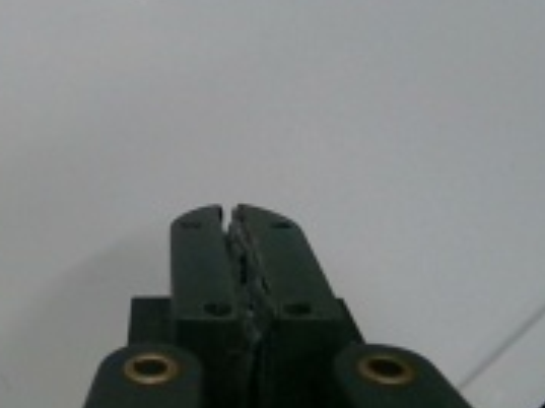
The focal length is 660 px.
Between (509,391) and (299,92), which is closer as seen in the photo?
(509,391)

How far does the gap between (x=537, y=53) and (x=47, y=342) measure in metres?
0.137

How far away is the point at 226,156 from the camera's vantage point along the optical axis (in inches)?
5.34

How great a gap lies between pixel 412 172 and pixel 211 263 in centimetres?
6.8

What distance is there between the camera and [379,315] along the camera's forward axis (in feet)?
0.385

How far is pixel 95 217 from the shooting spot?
0.120 metres

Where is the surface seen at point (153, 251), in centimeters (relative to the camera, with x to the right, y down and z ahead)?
(-2.2, 0.9, 11.7)

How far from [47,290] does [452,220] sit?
7.8 cm

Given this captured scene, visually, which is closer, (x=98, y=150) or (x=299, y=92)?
(x=98, y=150)

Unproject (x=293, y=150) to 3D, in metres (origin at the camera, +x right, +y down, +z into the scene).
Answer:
(0.004, -0.011, 0.140)

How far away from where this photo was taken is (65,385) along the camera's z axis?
0.098m

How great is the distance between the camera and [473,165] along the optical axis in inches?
5.74

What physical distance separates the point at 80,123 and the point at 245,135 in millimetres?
35

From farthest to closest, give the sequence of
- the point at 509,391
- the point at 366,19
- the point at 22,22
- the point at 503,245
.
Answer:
the point at 366,19 → the point at 22,22 → the point at 503,245 → the point at 509,391

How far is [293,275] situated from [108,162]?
6.1 cm

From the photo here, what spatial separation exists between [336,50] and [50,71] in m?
0.068

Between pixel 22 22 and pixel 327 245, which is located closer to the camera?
pixel 327 245

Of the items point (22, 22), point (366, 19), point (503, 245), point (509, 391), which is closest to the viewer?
point (509, 391)

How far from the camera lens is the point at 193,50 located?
0.156m

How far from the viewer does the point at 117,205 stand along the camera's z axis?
0.402ft

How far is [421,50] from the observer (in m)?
0.169

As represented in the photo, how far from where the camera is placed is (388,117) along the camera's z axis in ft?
0.497

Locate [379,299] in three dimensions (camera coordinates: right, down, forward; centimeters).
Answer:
(1.8, 1.7, 12.0)
